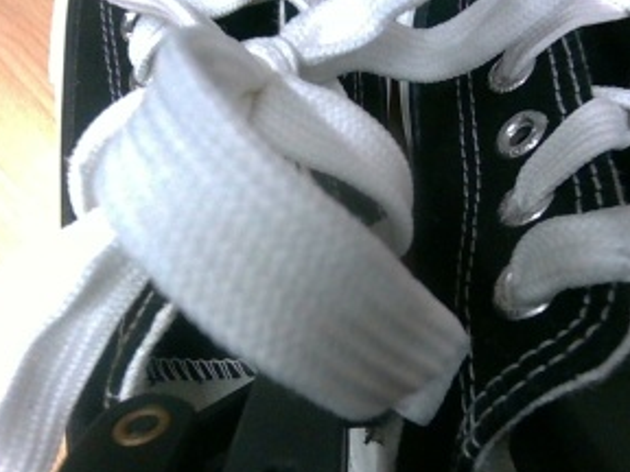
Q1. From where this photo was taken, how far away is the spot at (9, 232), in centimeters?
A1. Around 15.6 centimeters

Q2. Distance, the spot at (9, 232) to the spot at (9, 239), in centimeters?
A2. Around 0.2 centimeters

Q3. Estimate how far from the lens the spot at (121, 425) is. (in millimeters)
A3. Around 60 millimeters

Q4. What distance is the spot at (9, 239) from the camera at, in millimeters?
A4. Around 156 millimeters

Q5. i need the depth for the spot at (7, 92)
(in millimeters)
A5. Around 164 millimeters

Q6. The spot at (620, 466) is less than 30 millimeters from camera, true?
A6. Nope

